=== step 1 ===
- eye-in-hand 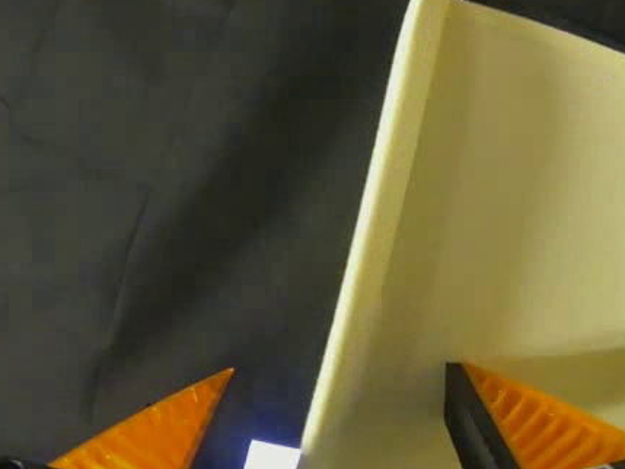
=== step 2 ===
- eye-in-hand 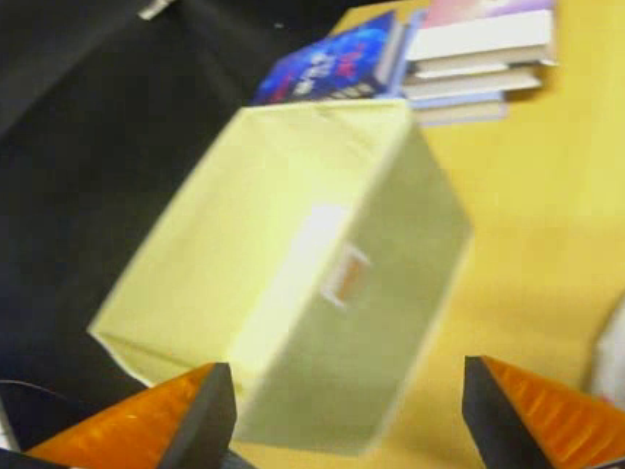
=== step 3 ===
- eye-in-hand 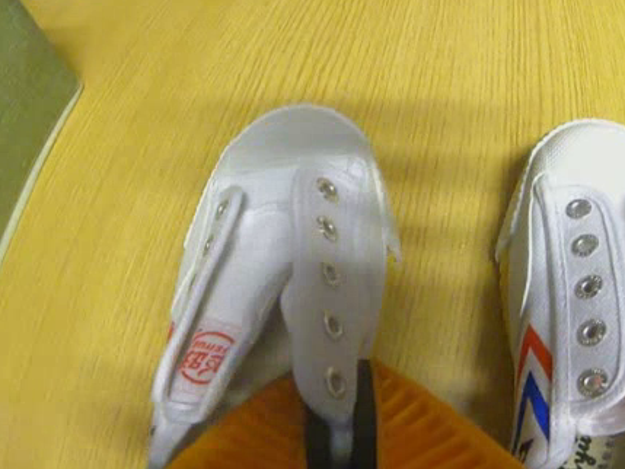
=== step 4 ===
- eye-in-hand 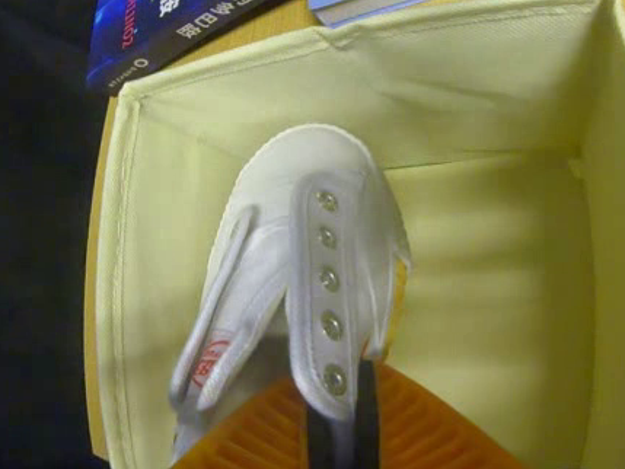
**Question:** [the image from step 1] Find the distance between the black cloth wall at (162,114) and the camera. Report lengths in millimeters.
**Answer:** 788 mm.

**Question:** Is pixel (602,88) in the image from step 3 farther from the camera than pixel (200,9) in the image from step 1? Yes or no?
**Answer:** No.

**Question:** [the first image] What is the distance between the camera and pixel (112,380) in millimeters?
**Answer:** 813 mm.

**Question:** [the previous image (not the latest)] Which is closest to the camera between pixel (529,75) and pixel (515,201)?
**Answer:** Pixel (515,201).

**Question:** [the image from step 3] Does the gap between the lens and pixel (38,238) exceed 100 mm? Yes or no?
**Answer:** Yes.

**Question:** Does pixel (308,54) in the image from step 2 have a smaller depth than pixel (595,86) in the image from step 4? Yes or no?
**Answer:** No.

